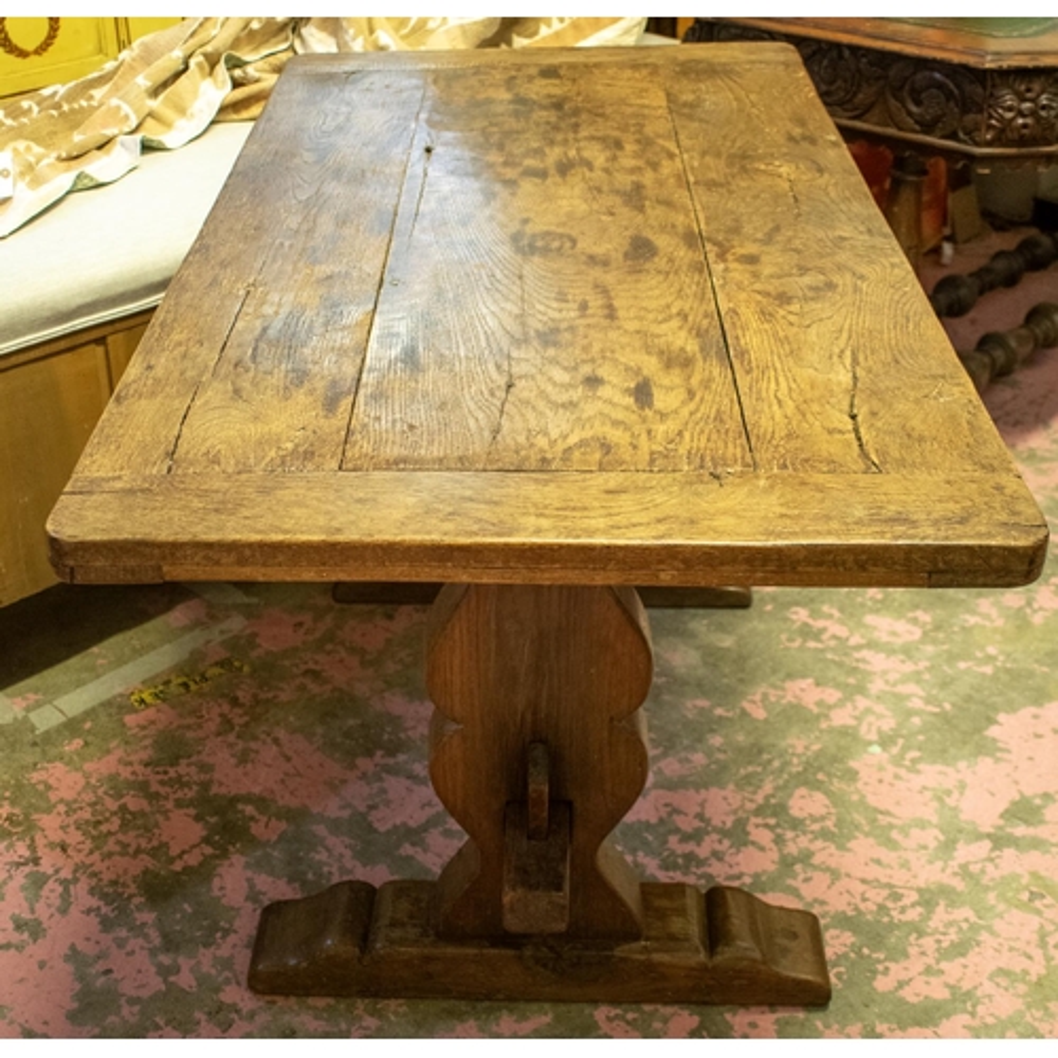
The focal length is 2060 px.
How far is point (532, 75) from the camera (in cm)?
250.4
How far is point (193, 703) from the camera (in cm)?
243.8
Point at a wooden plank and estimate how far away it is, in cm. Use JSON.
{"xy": [557, 532], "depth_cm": 154.1}
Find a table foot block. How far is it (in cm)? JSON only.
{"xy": [542, 968], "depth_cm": 200.5}
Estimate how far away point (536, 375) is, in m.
1.744
